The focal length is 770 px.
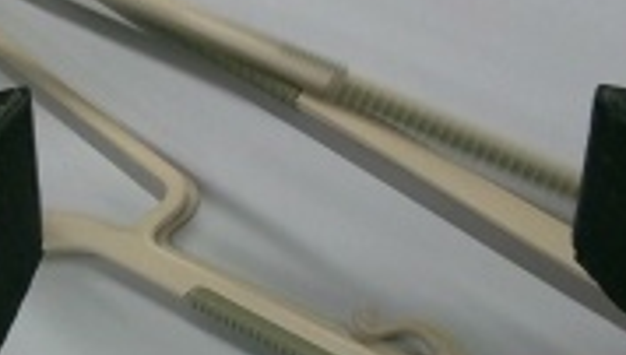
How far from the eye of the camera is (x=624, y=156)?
0.096m

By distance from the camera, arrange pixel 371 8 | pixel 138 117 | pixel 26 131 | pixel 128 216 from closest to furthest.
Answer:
pixel 26 131 → pixel 128 216 → pixel 138 117 → pixel 371 8

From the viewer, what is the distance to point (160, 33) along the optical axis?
0.955ft

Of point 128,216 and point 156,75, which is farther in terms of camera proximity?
point 156,75

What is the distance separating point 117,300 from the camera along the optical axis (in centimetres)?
22.1

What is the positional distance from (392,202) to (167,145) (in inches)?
3.03

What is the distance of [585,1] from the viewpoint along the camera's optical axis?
0.293m

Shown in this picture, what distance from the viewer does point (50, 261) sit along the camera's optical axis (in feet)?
0.752

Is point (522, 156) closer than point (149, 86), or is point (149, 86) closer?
point (522, 156)

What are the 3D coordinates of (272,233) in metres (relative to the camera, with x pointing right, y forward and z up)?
(-0.013, 0.233, -0.016)

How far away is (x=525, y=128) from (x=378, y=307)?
8.2 centimetres

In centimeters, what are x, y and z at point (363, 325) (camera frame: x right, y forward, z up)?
(1.3, 21.5, -3.9)

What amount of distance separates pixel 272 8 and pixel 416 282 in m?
0.129

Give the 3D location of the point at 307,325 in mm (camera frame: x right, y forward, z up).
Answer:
(-2, 213, -39)

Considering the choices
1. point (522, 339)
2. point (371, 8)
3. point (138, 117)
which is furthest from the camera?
point (371, 8)

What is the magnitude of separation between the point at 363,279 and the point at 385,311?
0.036ft

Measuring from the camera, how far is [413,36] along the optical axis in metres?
0.284

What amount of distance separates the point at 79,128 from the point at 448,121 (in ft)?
0.414

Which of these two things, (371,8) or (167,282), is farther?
(371,8)

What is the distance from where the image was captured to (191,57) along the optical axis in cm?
28.2

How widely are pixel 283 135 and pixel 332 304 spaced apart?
6.4 centimetres

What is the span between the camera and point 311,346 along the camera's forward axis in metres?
0.209

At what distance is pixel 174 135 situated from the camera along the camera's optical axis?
259mm
